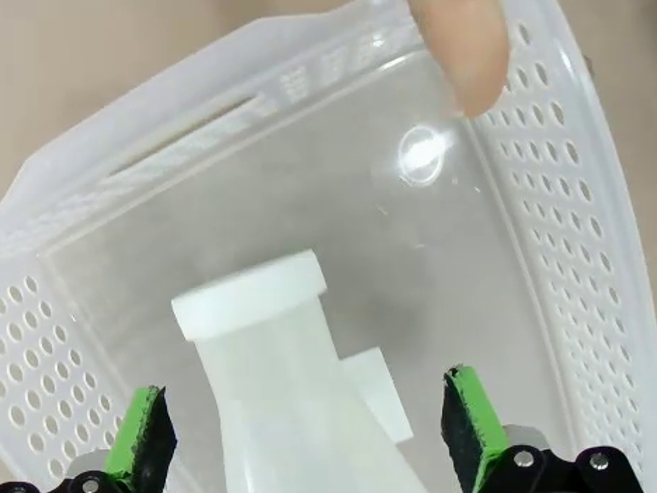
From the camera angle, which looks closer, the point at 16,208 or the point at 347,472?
the point at 16,208

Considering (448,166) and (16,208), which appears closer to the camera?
(16,208)

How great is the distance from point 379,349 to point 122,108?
0.141 meters

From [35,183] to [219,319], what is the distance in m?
0.067

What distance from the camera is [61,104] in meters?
0.180

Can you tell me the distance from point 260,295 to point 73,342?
0.308 ft

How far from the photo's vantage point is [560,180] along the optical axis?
151 millimetres

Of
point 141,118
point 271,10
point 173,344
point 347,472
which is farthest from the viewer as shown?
point 173,344

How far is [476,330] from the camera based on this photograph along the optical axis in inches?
8.22

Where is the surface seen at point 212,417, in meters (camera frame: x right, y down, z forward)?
(-0.050, 0.076, 0.213)

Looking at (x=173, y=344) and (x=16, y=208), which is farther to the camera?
(x=173, y=344)

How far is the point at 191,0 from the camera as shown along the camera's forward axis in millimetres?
174

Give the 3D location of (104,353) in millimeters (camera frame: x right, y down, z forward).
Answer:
(-95, 46, 201)

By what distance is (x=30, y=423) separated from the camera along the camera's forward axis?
14.5 centimetres

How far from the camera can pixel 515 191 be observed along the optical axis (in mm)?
187

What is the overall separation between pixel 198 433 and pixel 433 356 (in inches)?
4.30

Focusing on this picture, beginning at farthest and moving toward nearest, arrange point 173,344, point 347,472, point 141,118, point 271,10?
point 173,344, point 271,10, point 347,472, point 141,118

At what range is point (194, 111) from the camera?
0.381 feet

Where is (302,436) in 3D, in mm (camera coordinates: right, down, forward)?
(-7, 60, 154)

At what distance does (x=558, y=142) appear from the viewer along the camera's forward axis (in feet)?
0.462

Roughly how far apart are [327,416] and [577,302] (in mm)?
102

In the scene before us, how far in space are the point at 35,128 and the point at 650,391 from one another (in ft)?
0.822

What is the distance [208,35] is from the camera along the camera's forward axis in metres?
0.178
